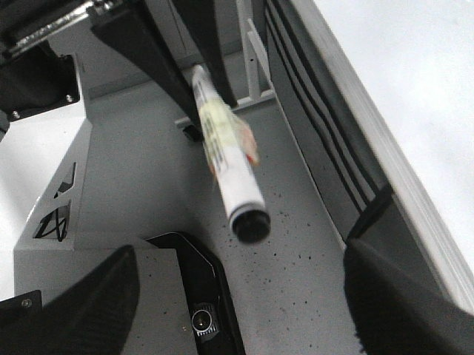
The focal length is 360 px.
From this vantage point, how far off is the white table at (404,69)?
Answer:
About 277 millimeters
